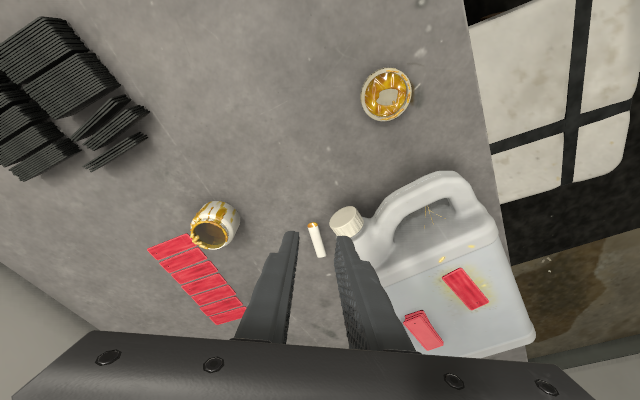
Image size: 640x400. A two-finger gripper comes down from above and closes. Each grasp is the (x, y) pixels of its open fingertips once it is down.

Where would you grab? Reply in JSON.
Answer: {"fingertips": [[306, 240], [329, 236]]}

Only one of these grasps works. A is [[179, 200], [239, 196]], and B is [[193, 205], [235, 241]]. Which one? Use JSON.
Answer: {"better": "B", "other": "slips"}

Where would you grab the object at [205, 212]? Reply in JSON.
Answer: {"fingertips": [[190, 209], [242, 235]]}

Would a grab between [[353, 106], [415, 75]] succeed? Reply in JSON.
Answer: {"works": true}

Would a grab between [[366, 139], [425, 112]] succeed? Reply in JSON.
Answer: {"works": false, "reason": "misses"}

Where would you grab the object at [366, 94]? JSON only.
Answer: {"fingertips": [[363, 123], [407, 61]]}

